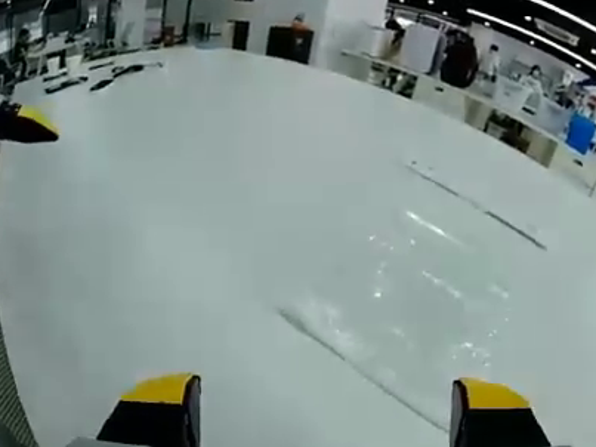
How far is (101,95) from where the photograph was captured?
2.171 feet

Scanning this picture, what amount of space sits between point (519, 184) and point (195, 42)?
6.773 meters

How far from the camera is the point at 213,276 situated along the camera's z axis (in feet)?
0.845

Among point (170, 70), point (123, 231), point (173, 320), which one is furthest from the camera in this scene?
point (170, 70)

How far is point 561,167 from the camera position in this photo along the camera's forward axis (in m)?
1.586

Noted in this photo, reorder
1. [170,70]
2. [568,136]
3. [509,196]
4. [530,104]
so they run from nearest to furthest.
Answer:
[509,196] < [170,70] < [568,136] < [530,104]

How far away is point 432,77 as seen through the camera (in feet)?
6.824

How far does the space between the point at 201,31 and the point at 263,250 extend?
6944 mm

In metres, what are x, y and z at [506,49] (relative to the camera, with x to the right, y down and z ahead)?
(4.017, -3.521, 4.425)

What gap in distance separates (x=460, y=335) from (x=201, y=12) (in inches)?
279.51

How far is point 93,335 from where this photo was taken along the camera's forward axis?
0.614 ft

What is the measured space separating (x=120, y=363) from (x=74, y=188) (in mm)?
264

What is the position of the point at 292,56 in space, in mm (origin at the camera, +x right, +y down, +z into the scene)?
(-75, -1439, 2424)

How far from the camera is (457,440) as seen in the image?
0.068 m

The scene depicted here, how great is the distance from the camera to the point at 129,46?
15.547ft

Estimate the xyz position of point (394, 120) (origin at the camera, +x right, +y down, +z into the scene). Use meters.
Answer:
(0.245, -0.268, 0.748)

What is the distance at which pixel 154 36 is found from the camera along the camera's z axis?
4977mm

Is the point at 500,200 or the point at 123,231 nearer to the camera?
the point at 123,231

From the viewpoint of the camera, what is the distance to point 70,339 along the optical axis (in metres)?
0.178

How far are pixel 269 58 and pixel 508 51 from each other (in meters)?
5.834

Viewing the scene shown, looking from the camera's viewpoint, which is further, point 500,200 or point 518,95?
point 518,95

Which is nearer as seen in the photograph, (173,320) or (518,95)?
(173,320)

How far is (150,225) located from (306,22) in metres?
2.722
